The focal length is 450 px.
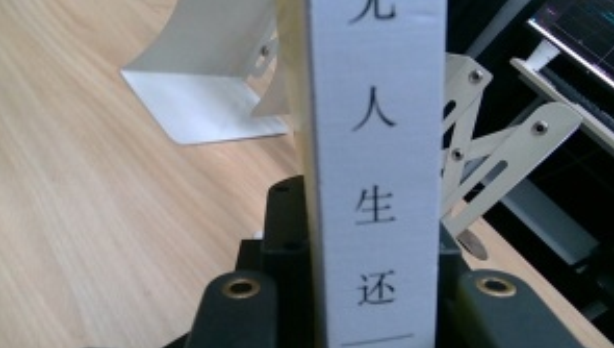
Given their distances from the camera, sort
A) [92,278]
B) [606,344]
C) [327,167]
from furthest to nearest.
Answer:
[606,344]
[92,278]
[327,167]

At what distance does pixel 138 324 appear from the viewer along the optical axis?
21.1 cm

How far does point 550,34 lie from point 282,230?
6.398 feet

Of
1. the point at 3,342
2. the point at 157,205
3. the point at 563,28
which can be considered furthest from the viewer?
the point at 563,28

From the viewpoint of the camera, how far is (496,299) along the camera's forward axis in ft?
0.22

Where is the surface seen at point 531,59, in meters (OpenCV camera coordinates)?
(0.863, -0.440, 1.749)

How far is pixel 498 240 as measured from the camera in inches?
20.95

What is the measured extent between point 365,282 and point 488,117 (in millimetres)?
2030

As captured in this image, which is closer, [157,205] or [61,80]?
[157,205]

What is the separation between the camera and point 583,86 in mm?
1688

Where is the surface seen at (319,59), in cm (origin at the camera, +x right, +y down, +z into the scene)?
(0.1, -1.3, 5.1)

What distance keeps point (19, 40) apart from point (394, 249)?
1.136 ft

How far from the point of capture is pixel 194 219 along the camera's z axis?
0.922 ft

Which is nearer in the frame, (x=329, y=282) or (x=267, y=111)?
(x=329, y=282)

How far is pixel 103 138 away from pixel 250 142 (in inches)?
5.00

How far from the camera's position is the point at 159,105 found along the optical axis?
13.69 inches

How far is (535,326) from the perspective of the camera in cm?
6.0

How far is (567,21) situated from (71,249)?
1.92m

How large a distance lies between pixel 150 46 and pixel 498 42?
5.841 feet

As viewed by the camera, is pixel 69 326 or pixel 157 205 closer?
pixel 69 326

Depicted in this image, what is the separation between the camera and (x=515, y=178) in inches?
12.97

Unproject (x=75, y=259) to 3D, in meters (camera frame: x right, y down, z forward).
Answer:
(-0.113, 0.042, 0.217)

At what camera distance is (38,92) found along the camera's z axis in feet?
0.94
